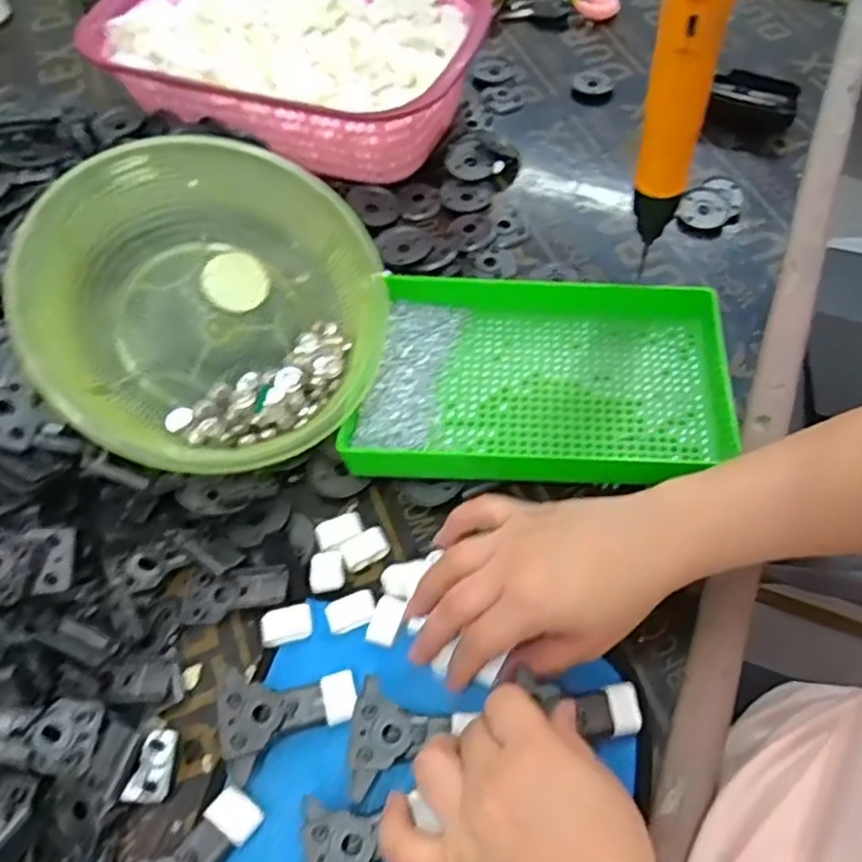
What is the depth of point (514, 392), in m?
0.467
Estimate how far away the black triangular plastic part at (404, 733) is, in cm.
36.4
